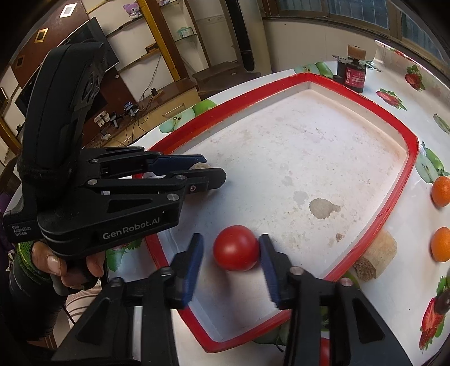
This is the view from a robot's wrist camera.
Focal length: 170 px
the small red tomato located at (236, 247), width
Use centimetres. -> ~3.0 centimetres
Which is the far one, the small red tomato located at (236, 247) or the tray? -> The tray
